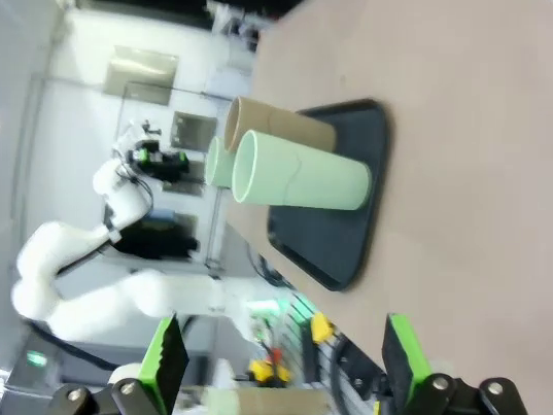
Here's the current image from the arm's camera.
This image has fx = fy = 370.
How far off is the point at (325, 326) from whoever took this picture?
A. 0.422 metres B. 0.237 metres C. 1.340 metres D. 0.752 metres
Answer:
D.
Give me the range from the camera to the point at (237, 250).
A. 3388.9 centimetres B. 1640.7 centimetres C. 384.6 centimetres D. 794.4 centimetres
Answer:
C.
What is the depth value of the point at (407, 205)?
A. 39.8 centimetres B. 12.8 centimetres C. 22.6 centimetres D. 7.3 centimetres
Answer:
A.
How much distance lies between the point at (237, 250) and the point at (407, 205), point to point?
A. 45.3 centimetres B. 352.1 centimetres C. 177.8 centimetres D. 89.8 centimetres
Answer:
B.
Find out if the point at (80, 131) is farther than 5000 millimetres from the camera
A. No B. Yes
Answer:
A.
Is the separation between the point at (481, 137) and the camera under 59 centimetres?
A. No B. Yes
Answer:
B.
